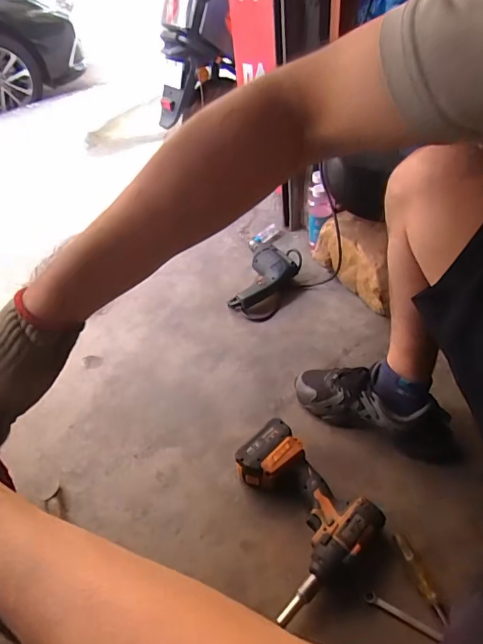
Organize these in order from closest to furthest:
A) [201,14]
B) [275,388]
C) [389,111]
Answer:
[389,111] < [275,388] < [201,14]

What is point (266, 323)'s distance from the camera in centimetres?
108.1

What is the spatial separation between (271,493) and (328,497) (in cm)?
9.9

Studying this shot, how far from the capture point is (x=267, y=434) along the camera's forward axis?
0.75 meters

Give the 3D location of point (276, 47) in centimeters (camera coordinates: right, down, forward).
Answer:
(8.5, -66.8, 106.2)

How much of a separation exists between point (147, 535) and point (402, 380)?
0.50 metres

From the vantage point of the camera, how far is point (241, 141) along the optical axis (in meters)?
0.31

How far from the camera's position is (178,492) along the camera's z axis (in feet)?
2.54

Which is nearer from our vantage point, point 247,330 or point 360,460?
point 360,460

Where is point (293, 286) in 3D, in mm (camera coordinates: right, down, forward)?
(138, -93, 1158)

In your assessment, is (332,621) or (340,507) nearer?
(332,621)

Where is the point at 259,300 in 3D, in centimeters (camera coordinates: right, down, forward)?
(4.6, -5.3, 109.3)

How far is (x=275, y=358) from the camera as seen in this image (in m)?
0.99

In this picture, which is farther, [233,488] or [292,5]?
[292,5]

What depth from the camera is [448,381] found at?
0.91 m

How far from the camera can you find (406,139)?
0.29 metres

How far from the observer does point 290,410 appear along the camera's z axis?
2.860 ft

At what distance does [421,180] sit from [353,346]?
20.39 inches

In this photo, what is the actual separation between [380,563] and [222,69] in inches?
97.90

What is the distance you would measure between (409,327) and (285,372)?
34.2 cm

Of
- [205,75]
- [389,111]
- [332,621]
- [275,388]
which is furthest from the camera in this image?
[205,75]

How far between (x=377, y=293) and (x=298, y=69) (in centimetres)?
73.4

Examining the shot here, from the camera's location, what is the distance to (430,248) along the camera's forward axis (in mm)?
542
